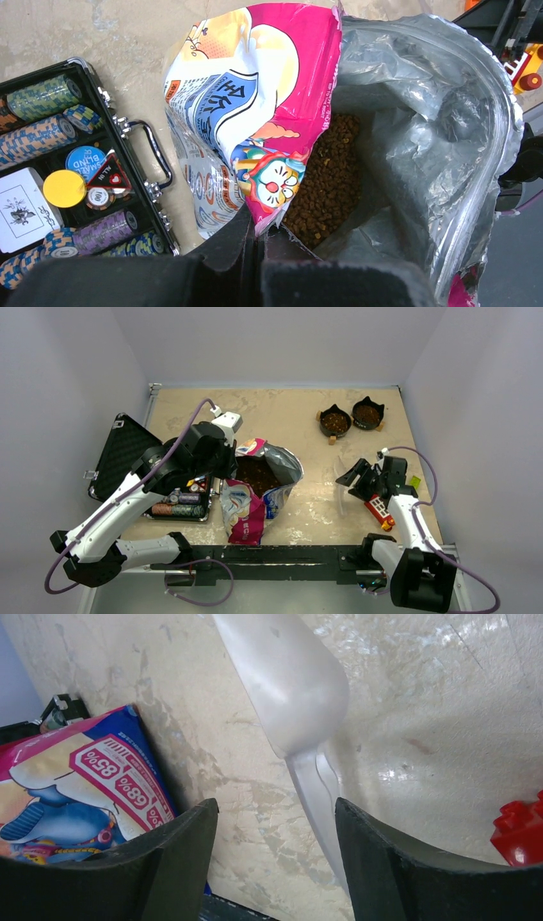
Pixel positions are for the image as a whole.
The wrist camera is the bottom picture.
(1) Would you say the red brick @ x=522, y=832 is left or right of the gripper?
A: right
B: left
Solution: A: right
